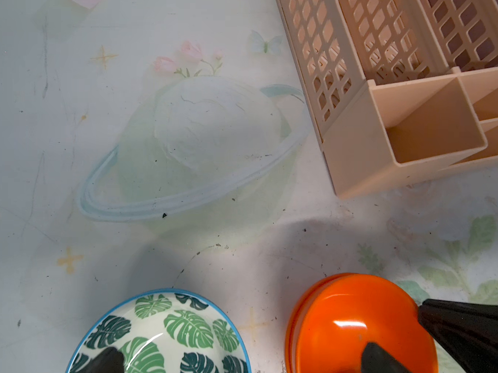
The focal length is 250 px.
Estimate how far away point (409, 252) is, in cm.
27.1
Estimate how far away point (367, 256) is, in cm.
26.4
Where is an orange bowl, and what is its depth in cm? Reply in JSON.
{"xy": [354, 309], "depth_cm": 21.5}
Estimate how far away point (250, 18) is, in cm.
31.7
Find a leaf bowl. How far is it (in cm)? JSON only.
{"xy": [179, 342], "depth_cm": 20.8}
